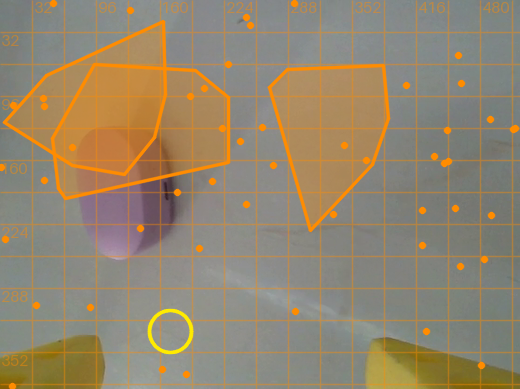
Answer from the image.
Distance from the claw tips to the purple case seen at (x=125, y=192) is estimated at 94 millimetres.
